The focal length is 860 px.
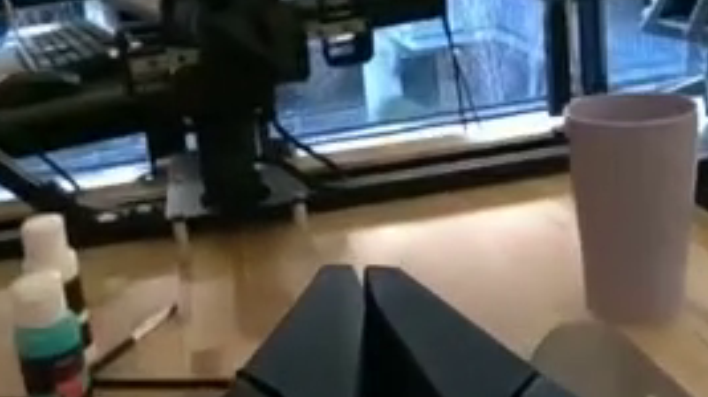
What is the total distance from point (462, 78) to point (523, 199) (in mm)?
2909

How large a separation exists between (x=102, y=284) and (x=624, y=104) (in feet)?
1.357

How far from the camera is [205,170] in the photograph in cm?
77.3

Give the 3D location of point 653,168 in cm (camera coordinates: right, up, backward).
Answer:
(17.0, 1.8, -50.4)

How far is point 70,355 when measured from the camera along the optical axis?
450 millimetres

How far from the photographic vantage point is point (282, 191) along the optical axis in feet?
2.527

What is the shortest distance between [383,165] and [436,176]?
0.194 ft

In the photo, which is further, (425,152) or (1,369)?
(425,152)

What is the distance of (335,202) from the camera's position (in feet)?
2.595

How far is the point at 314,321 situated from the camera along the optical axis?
0.284ft

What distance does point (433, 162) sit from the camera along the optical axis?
84.4 cm

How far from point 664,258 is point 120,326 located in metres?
0.363

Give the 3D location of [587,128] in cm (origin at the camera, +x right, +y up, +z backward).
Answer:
(13.4, 4.2, -50.9)

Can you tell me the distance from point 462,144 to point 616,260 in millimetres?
369

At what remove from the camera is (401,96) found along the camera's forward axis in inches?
141.94

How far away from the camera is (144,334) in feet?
1.934

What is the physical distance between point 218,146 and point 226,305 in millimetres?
187

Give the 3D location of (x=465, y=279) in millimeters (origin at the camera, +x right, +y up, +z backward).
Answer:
(78, -57, -630)

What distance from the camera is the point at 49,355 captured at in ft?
1.454
